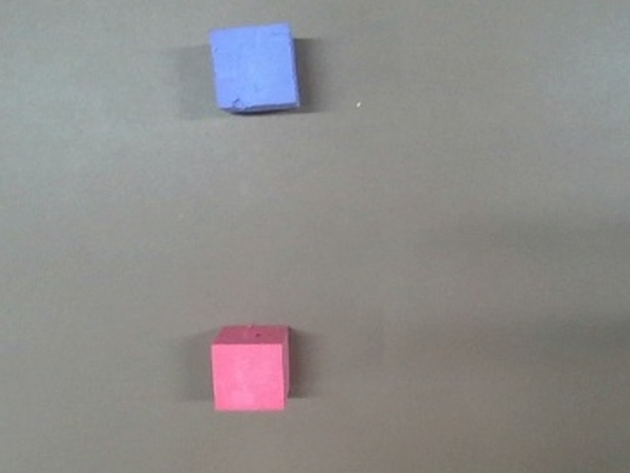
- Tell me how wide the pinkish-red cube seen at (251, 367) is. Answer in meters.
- It's about 0.07 meters across.
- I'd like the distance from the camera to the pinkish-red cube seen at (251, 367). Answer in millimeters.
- I'd estimate 568 millimeters.
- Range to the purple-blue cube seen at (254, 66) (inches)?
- Close to 20 inches.
